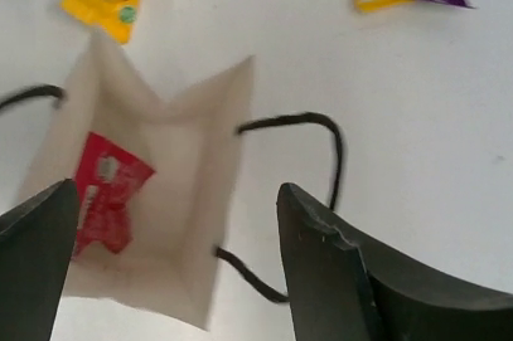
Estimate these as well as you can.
Give the pixel coordinates of a red packet.

103,194

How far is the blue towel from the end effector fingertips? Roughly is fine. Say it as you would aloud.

Blue towel not visible.

